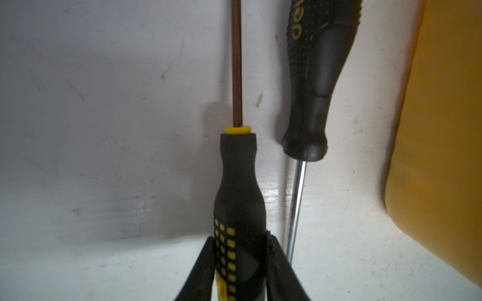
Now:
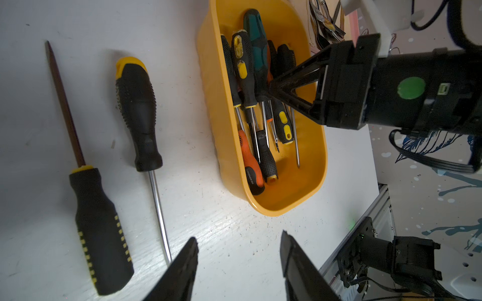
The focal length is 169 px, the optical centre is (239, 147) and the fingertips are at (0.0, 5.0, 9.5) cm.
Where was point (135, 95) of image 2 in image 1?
[338, 8]
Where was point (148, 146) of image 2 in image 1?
[316, 120]
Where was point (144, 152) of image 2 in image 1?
[306, 129]
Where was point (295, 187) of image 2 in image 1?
out of view
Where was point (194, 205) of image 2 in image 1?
[331, 217]
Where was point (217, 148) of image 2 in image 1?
[396, 141]
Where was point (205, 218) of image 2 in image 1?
[338, 239]
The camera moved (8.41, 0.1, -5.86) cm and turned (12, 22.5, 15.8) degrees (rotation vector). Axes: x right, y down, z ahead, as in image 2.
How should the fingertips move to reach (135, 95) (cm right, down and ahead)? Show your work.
Match in image 1: (338, 8)
Lens distortion: small
Corrected for the turn = (338, 8) rotated by (-12, -22.5, -15.8) degrees = (229, 60)
Shift in x = 229 - 135 = 94 px
Pixels from centre = 229 - 239 = -10 px
Depth = (focal length * move right - pixels from centre * move ahead) / shift = (169 * 8.41 - (-10) * (-5.86)) / 94 = (1421.29 - 58.6) / 94 = 1362.69 / 94 = 14.5 cm
Right of the camera: about -8.9 cm
Down from the camera: about -4.2 cm
Offset = (right, down, depth) - fingertips = (-8.9, -4.2, 14.5) - (0.0, 5.0, 9.5) = (-8.9, -9.2, 5.0) cm
Would the fingertips close on that exact spot? no
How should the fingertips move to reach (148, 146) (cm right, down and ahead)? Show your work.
Match in image 1: (316, 120)
Lens distortion: small
Corrected for the turn = (316, 120) rotated by (-12, -22.5, -15.8) degrees = (240, 147)
Shift in x = 240 - 148 = 92 px
Pixels from centre = 240 - 239 = 1 px
Depth = (focal length * move right - pixels from centre * move ahead) / shift = (169 * 8.41 - 1 * (-5.86)) / 92 = (1421.29 - (-5.86)) / 92 = 1427.15 / 92 = 15.5 cm
Right of the camera = (x - centre x) * depth / focal length = (148 - 239) * 15.5 / 169 = -8.3 cm
Down from the camera = (y - centre y) * depth / focal length = (146 - 147) * 15.5 / 169 = -0.1 cm
Offset = (right, down, depth) - fingertips = (-8.3, -0.1, 15.5) - (0.0, 5.0, 9.5) = (-8.3, -5.1, 6.0) cm
Would the fingertips close on that exact spot? no
